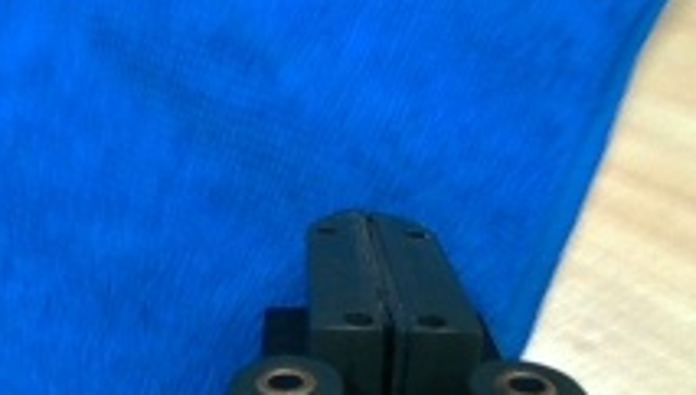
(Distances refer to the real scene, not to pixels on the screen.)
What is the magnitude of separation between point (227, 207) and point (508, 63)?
2.27 inches

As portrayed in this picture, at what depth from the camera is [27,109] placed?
0.118m

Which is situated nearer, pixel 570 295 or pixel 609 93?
pixel 570 295

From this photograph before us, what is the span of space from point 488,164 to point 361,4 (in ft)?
0.141

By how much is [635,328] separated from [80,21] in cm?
11.2

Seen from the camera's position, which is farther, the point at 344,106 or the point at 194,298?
the point at 344,106

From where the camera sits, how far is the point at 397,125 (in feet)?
0.394

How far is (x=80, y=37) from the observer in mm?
129

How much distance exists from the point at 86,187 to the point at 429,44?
0.066 meters

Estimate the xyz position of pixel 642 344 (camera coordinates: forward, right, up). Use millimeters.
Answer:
(118, 48, -24)

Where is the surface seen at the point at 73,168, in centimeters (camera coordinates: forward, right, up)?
(11.2, -4.4, 0.5)

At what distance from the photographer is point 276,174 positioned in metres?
0.113

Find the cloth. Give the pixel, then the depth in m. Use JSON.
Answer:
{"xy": [24, 102], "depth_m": 0.119}

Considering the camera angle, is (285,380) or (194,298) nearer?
(285,380)

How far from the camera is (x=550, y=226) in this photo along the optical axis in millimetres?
112

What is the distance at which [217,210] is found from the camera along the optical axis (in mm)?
109

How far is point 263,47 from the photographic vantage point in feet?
0.420

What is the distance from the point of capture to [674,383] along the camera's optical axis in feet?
0.378
